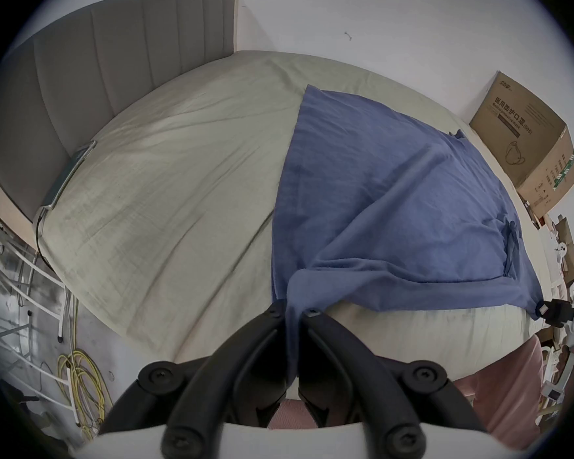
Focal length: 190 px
The depth of pixel [199, 215] is 163 millimetres.
Along the camera's viewing axis, pixel [338, 75] is 470 millimetres out.
Depth-wise, of pixel [427, 107] and pixel [213, 338], the nearer is pixel [213, 338].
Pixel [232, 297] sits 131 millimetres from the camera.
The real-world distance between pixel [147, 267] and pixel [232, 297] is approximately 83 millimetres.
As the crow flies, pixel [199, 215] to pixel [338, 75] is 645 millimetres.
Pixel [163, 294] sits 124 millimetres from the camera.
